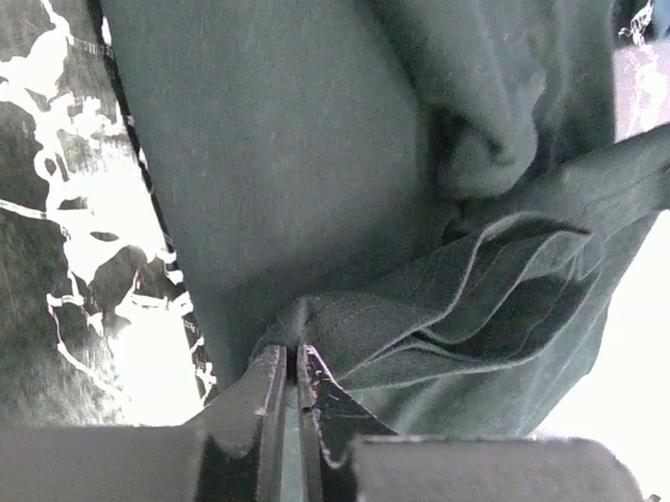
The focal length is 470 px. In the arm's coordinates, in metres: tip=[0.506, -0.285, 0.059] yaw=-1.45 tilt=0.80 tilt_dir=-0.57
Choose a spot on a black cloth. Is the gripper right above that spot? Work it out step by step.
Black cloth: pixel (398, 191)
Where the gripper would land: (244, 321)
Offset right in the picture ~ 0.076 m
Offset up in the picture ~ 0.046 m
Picture right, in the arm's axes = (cos(yaw), sin(yaw)) = (cos(-1.45), sin(-1.45)) = (0.121, -0.993)
Picture up, in the arm's axes = (-sin(yaw), cos(yaw)) = (0.993, 0.121)
Move = offset right * picture right + offset up * picture up = 0.076 * (0.121, -0.993) + 0.046 * (0.993, 0.121) = (0.055, -0.070) m
Goal = tip + move = (0.506, -0.285) + (0.055, -0.070) = (0.561, -0.355) m
Length of the move = sqrt(0.055**2 + (-0.070)**2) = 0.089 m
Lined up (within 0.02 m)? 0.089 >= 0.02, so no
